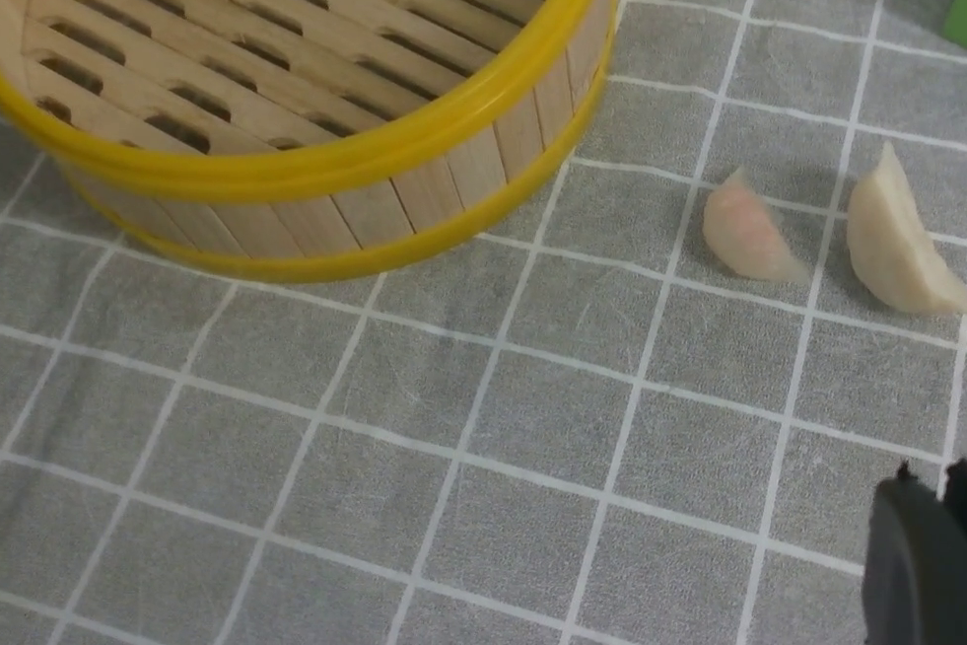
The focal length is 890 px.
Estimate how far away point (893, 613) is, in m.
0.085
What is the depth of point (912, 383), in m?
0.290
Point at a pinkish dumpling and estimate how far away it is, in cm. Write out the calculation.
Location: (746, 245)
Endpoints: (714, 190), (775, 282)
Apparent size = sqrt((775 - 714)**2 + (282 - 190)**2) = 110 px
Real size ~ 3.7 cm
Distance = focal length * real size / apparent size = 890 * 3.7 / 110 = 29.9 cm
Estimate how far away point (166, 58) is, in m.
0.322
